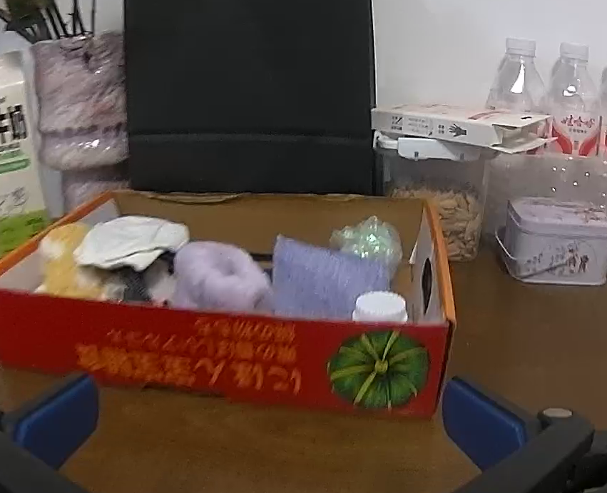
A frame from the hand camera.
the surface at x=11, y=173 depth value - 52.8cm
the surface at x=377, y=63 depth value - 56.5cm
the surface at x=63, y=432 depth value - 10.3cm
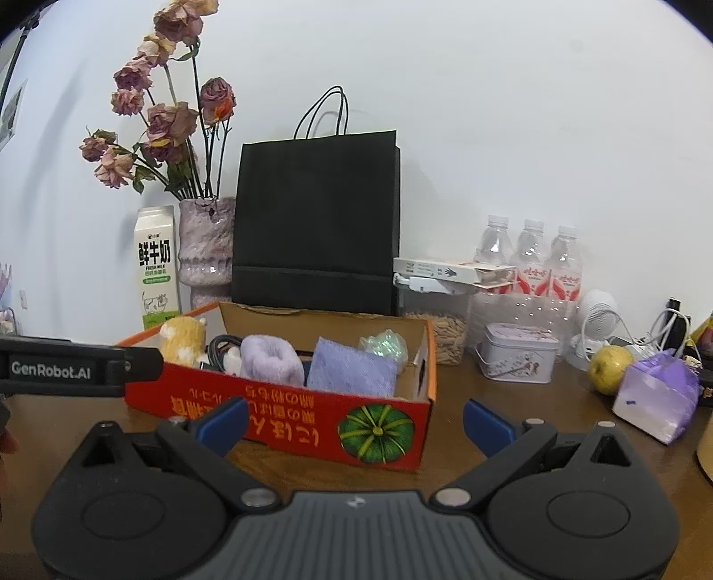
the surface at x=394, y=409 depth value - 23.4cm
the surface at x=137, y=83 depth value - 31.8cm
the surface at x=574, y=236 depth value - 44.1cm
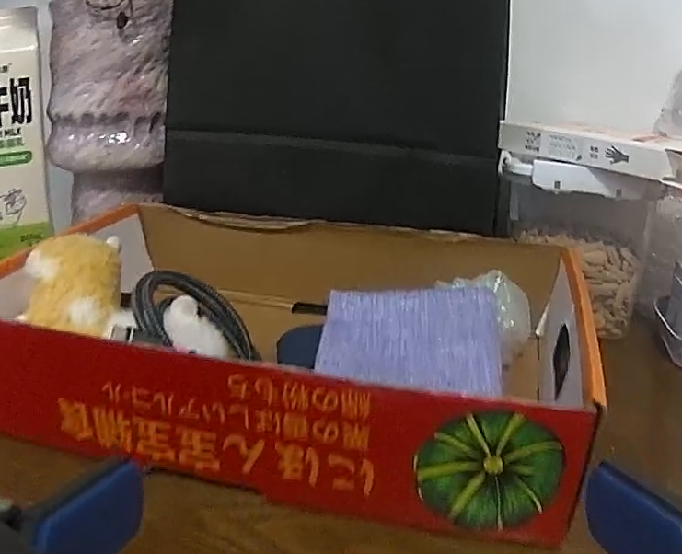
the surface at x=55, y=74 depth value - 51.5cm
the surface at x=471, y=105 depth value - 43.8cm
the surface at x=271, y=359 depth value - 43.5cm
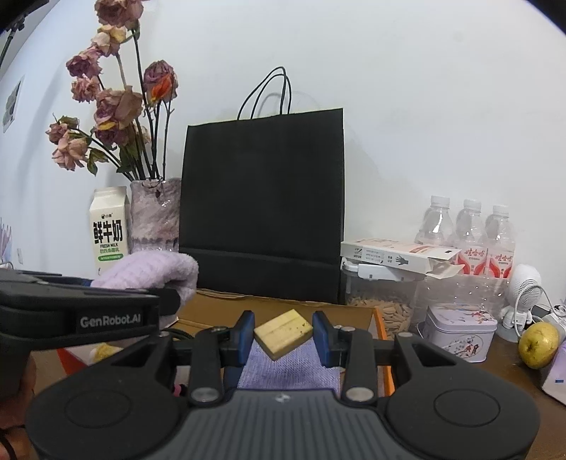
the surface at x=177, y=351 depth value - 8.6cm
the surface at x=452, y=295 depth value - 35.7cm
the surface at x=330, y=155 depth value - 30.5cm
